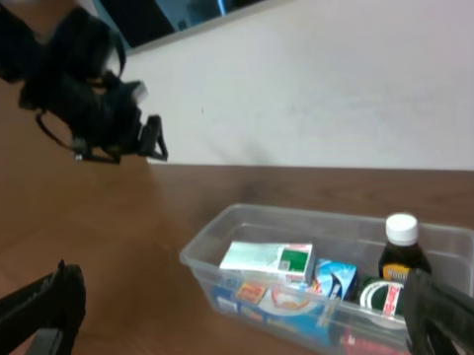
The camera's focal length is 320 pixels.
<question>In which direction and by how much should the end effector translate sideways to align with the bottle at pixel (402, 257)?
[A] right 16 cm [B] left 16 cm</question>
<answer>[A]</answer>
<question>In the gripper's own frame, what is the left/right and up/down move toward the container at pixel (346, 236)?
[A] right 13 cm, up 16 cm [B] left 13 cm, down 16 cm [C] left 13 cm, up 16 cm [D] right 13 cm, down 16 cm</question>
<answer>[D]</answer>
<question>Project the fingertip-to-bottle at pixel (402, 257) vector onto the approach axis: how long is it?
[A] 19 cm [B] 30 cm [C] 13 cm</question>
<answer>[A]</answer>
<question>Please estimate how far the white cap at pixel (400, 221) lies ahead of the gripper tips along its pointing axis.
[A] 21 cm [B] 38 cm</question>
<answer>[A]</answer>
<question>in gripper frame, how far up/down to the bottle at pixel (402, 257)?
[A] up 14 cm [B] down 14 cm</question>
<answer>[B]</answer>
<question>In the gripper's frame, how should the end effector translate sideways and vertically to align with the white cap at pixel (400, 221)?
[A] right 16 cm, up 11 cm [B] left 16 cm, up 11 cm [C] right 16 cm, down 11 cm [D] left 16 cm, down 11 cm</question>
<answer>[C]</answer>
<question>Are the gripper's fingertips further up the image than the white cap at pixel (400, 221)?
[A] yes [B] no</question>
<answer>[B]</answer>
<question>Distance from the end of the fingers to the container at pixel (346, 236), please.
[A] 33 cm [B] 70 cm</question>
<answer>[A]</answer>
